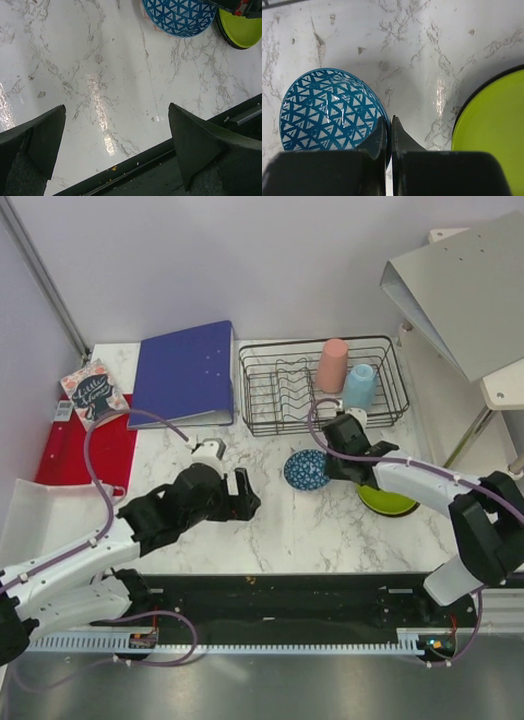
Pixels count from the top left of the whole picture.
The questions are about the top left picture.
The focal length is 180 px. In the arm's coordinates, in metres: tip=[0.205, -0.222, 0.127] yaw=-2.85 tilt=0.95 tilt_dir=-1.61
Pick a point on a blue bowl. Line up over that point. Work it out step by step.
Blue bowl: pixel (172, 4)
Going straight down, the gripper lands at: (83, 100)
Offset right in the picture: about 0.136 m
Offset up in the picture: about 0.150 m
Picture right, in the arm's axes = (cos(yaw), sin(yaw)) = (cos(-2.85), sin(-2.85)) = (-0.958, -0.287)
Picture up, in the arm's axes = (-sin(yaw), cos(yaw)) = (0.287, -0.958)
Move = offset right * picture right + offset up * picture up = 0.136 * (-0.958, -0.287) + 0.150 * (0.287, -0.958) = (-0.087, -0.183) m
New position = tip + move = (0.205, -0.222) + (-0.087, -0.183) = (0.118, -0.405) m
Length of the move = sqrt((-0.087)^2 + (-0.183)^2) = 0.203 m
Lined up already (within 0.02 m)? 0.203 >= 0.02, so no
